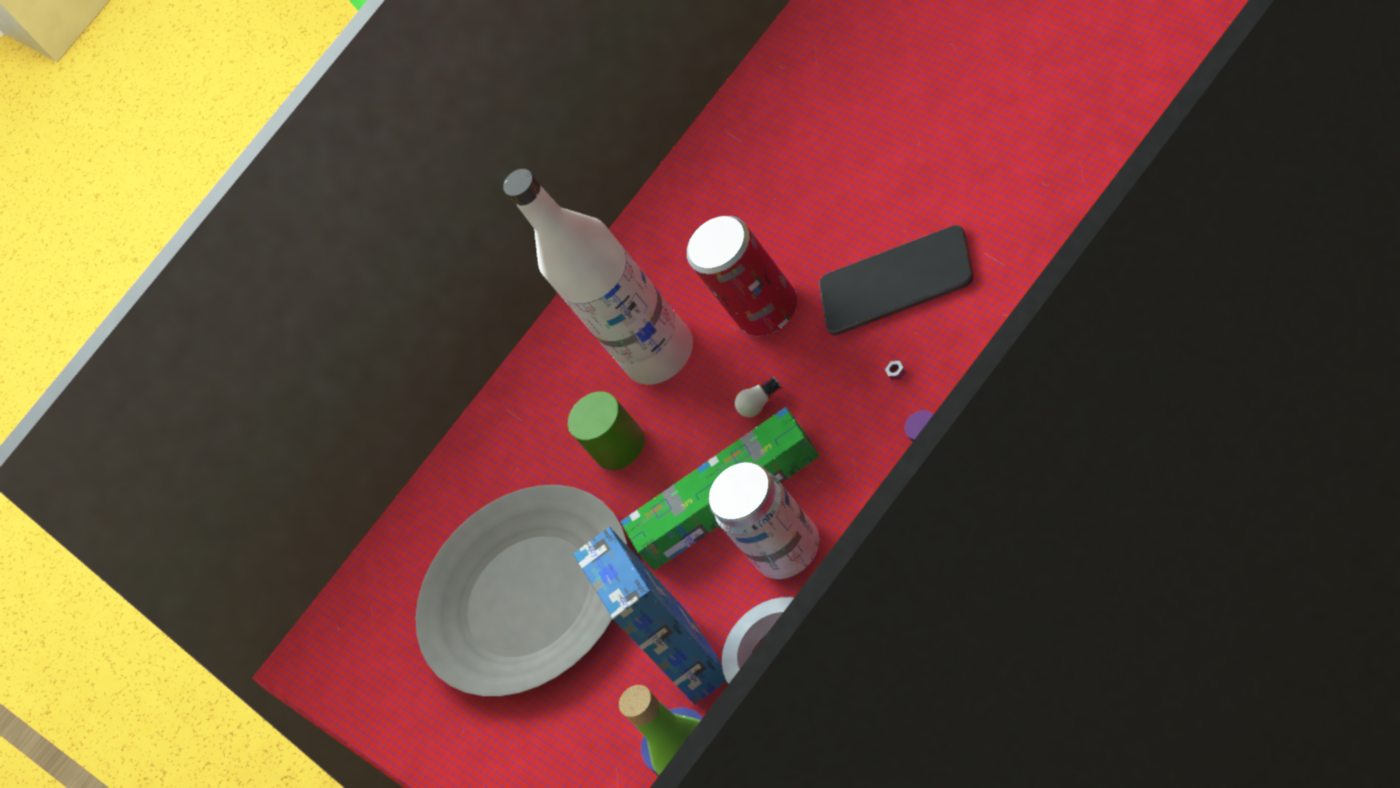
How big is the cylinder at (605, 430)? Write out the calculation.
Actual size: about 7.9 cm
Opposite edges: (579, 400), (632, 461)
Size in pixels = sqrt((632 - 579)^2 + (461 - 400)^2) = 81 px
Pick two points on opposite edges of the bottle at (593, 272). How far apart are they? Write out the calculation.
Actual size: about 7.4 cm
Opposite edges: (563, 298), (623, 248)
Size in pixels = sqrt((623 - 563)^2 + (298 - 248)^2) = 78 px
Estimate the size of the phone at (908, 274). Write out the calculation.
Actual size: about 15.2 cm
Opposite edges: (823, 307), (968, 252)
Size in pixels = sqrt((968 - 823)^2 + (307 - 252)^2) = 155 px
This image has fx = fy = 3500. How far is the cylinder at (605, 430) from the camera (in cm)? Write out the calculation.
Distance = focal length * actual size / size in pixels = 3500 * 7.9 / 81 = 341.4 cm
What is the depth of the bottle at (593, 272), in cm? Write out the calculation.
Distance = focal length * actual size / size in pixels = 3500 * 7.4 / 78 = 332.1 cm
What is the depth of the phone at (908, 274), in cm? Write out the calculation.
Distance = focal length * actual size / size in pixels = 3500 * 15.2 / 155 = 343.2 cm
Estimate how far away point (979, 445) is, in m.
2.717
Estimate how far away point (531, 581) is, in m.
3.390
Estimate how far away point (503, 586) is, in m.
3.402
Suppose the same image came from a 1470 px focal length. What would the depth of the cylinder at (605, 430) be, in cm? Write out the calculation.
Distance = focal length * actual size / size in pixels = 1470 * 7.9 / 81 = 143.4 cm
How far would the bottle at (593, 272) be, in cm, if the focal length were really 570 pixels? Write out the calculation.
Distance = focal length * actual size / size in pixels = 570 * 7.4 / 78 = 54.1 cm
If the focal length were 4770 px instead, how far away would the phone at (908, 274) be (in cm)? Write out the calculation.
Distance = focal length * actual size / size in pixels = 4770 * 15.2 / 155 = 467.8 cm
